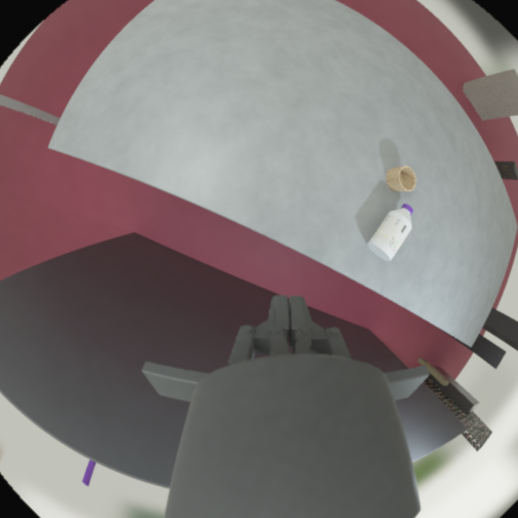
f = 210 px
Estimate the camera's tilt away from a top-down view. 14 degrees
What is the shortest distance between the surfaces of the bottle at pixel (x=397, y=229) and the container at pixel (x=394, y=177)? 2.9 cm
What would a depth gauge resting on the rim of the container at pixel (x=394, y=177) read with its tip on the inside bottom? 4.5 cm
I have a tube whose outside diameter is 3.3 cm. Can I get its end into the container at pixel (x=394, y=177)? yes
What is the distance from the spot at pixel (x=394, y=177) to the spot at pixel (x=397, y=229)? 12.2 cm
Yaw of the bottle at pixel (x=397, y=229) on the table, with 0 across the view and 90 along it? 53 degrees
